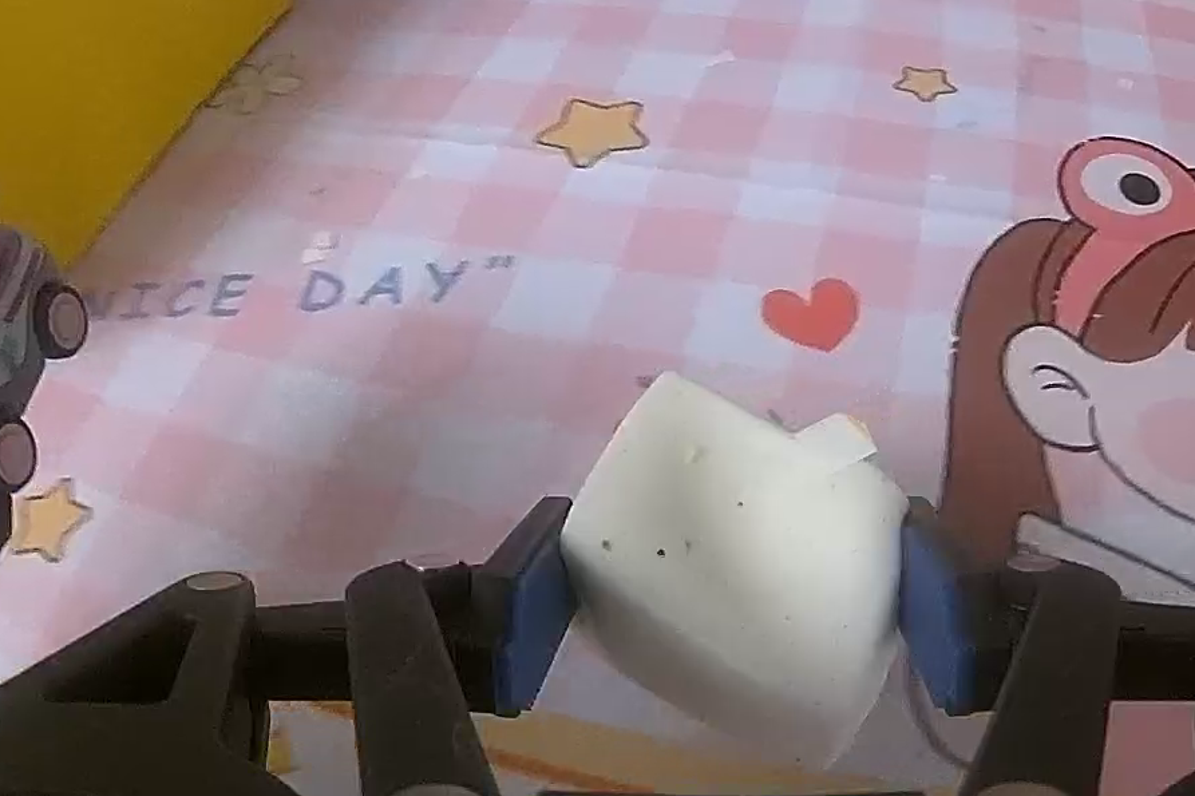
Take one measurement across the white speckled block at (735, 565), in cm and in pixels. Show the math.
True size ≈ 4.5 cm
Opposite edges: (698, 720), (771, 421)
Size in pixels = √((771 - 698)² + (720 - 421)²) = 308 px
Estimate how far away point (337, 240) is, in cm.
28.4
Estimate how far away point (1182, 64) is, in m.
0.34
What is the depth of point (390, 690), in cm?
7.1
